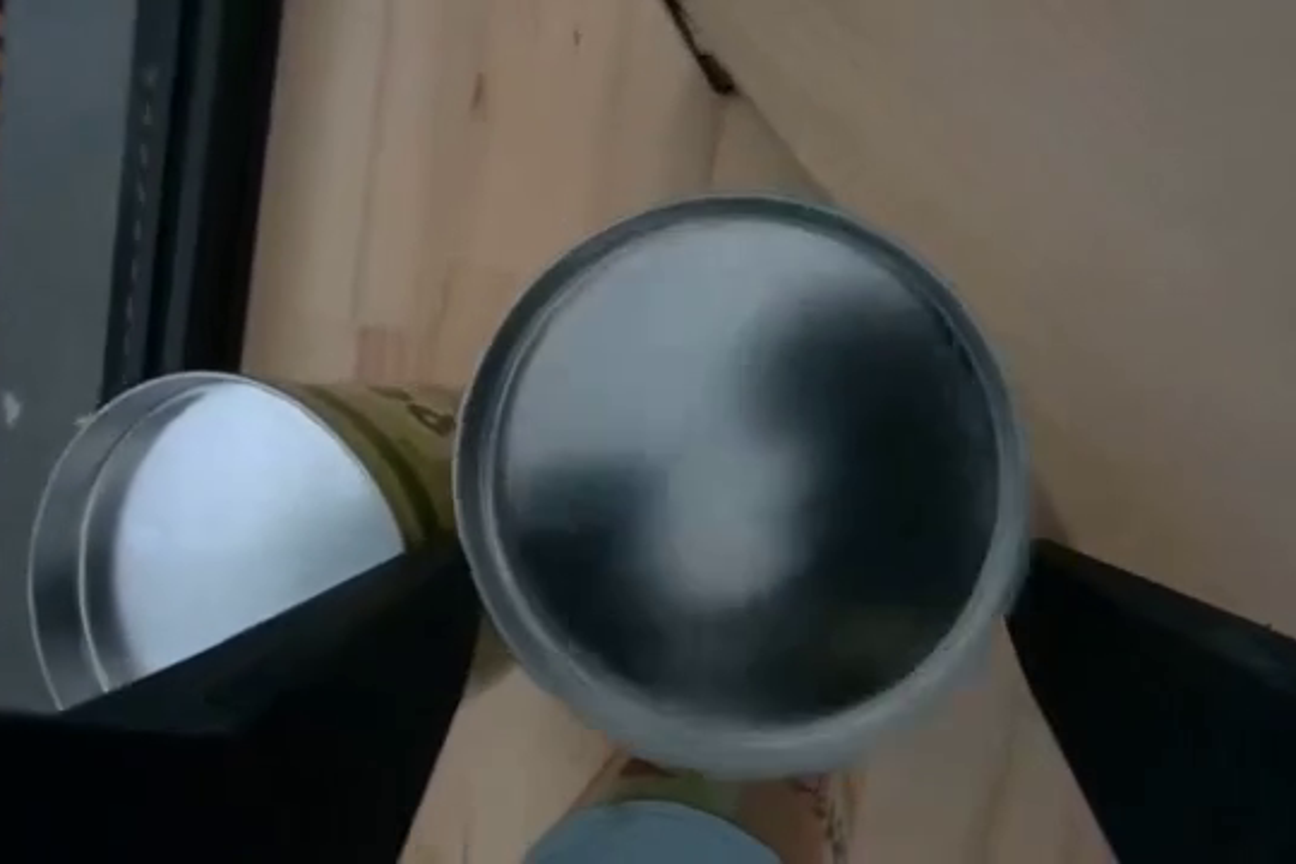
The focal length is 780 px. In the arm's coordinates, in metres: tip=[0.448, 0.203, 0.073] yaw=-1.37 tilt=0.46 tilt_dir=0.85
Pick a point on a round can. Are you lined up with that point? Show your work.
Round can: at (742, 481)
Spot straight below the gripper: (761, 576)
Gap right in the picture ≈ 0.002 m
Gap up in the picture ≈ 0.014 m
Picture right, in the arm's axes = (cos(yaw), sin(yaw)) = (cos(-1.37), sin(-1.37)) = (0.199, -0.980)
Picture up, in the arm's axes = (-sin(yaw), cos(yaw)) = (0.980, 0.199)
Move = gap right · picture right + gap up · picture up = 0.002 · (0.199, -0.980) + 0.014 · (0.980, 0.199) = (0.014, 0.001) m
Goal = tip + move = (0.448, 0.203) + (0.014, 0.001) = (0.462, 0.204) m
Length of the move = √(0.014² + 0.001²) = 0.014 m
Lined up (within 0.02 m)? 0.014 < 0.02, so yes
